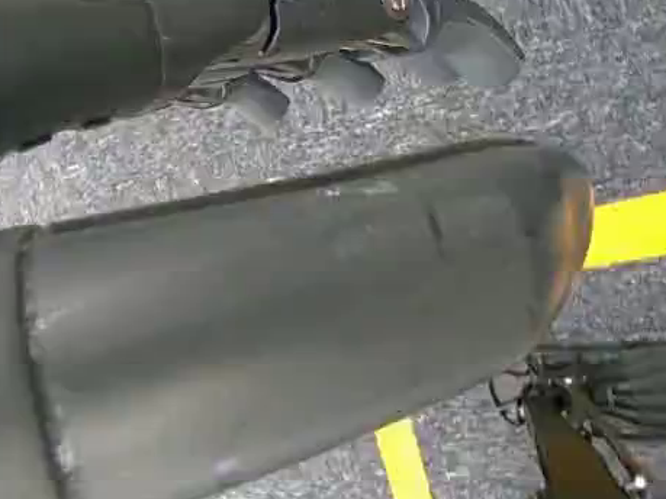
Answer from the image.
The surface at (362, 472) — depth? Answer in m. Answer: It's roughly 0.878m from the lens.
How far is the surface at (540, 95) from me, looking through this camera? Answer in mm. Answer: Depth: 612mm.
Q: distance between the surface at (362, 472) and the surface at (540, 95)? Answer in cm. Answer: ~56.2cm
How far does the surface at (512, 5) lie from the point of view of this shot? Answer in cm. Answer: About 60.5cm.
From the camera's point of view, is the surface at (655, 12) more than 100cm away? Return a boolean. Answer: False
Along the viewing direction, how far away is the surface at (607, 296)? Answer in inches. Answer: Roughly 24.4in.
